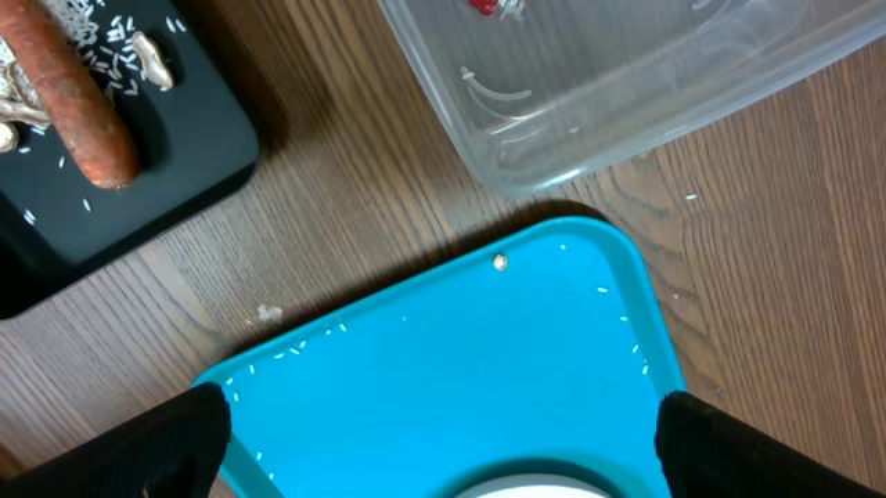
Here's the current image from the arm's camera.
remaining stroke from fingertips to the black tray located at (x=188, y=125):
17 centimetres
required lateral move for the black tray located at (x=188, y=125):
left
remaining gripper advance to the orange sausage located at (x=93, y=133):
15 centimetres
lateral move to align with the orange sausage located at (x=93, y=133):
17 centimetres to the left
